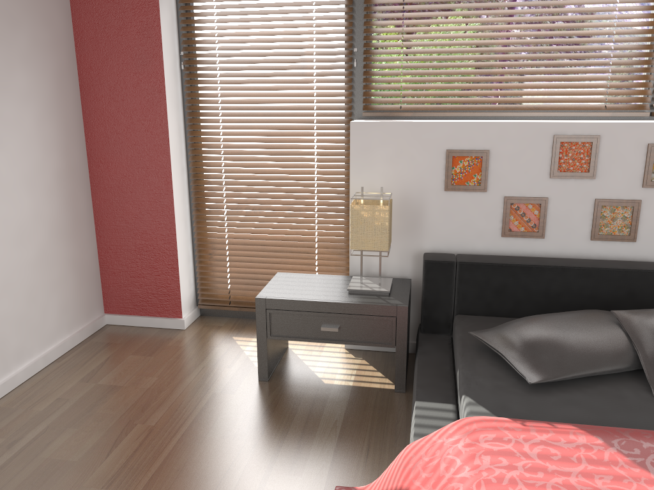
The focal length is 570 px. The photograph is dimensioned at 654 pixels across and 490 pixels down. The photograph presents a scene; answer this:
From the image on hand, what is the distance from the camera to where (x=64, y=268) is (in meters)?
3.01

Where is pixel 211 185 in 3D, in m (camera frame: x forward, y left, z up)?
(3.26, 0.67, 0.34)

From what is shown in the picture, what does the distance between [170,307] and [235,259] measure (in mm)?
469

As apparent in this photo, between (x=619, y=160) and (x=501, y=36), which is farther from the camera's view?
(x=501, y=36)

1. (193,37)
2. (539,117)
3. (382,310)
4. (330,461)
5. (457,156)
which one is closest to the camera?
(330,461)

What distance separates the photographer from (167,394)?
2594mm

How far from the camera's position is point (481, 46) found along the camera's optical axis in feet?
9.50

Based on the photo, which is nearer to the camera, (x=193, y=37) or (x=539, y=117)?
(x=539, y=117)

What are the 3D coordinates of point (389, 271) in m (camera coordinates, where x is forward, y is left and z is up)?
(2.93, -0.32, -0.14)

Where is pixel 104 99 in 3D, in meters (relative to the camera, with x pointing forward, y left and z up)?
(3.07, 1.21, 0.79)

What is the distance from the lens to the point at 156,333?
3.27 meters

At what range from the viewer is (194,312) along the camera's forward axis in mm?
3444

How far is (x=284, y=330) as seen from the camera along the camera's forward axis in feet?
8.64

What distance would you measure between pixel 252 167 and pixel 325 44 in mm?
773

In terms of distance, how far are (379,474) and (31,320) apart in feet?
6.08

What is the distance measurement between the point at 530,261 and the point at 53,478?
2154 mm

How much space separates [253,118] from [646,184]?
200 centimetres

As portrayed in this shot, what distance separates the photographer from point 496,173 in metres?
2.71

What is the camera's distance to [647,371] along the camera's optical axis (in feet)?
6.63

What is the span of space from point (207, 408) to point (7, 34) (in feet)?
6.24

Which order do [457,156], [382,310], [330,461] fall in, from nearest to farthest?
1. [330,461]
2. [382,310]
3. [457,156]

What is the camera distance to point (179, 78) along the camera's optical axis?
315 cm
